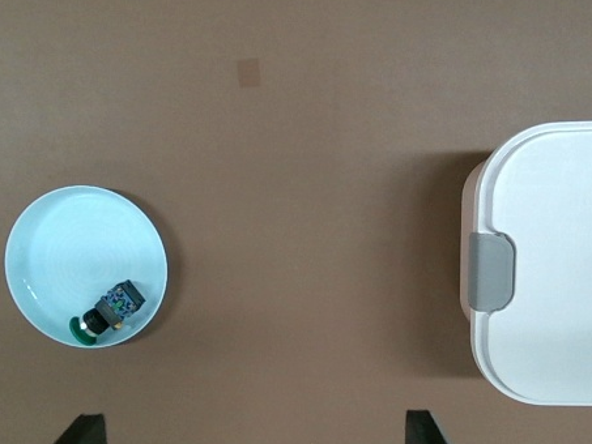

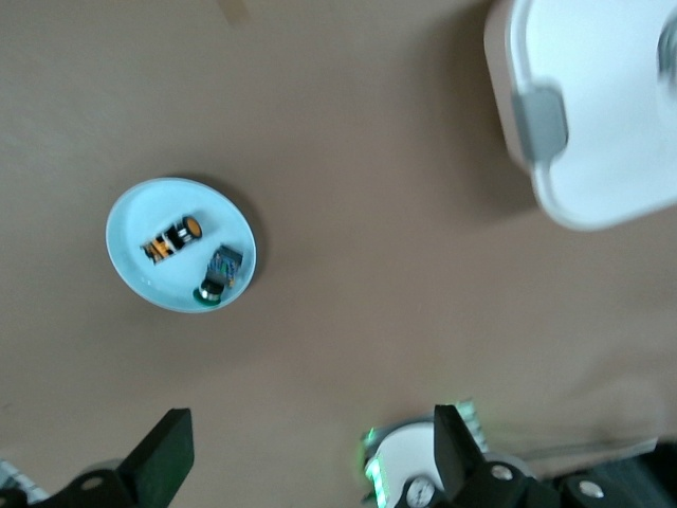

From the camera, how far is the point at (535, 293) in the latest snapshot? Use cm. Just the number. 59.0
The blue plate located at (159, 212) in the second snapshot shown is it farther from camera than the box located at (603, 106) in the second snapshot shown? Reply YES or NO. YES
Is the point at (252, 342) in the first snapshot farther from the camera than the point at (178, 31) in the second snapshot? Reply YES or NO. YES
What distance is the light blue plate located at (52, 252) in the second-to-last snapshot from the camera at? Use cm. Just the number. 57.6
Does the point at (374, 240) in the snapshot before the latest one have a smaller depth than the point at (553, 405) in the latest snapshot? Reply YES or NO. YES
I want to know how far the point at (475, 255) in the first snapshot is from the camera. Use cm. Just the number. 41.4
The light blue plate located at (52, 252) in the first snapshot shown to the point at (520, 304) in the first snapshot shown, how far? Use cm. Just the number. 49.2
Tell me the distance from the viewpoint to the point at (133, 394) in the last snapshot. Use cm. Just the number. 64.6
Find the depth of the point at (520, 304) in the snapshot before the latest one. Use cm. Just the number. 41.3
